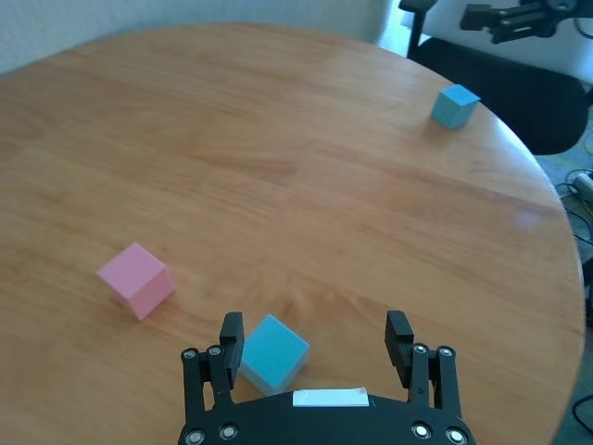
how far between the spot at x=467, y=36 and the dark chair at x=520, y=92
~283mm
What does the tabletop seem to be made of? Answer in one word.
Wood
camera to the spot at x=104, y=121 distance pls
Depth: 363mm.
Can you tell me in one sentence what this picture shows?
A black two-fingered gripper is held over a rounded brown table with one pink and two light blue cubes on it, and a dark chair stands beyond the table's edge.
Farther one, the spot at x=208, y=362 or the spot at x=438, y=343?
The spot at x=438, y=343, by depth.
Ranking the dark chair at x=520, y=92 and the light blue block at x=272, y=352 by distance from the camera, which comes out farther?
The dark chair is further away.
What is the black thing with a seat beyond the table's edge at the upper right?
A black chair
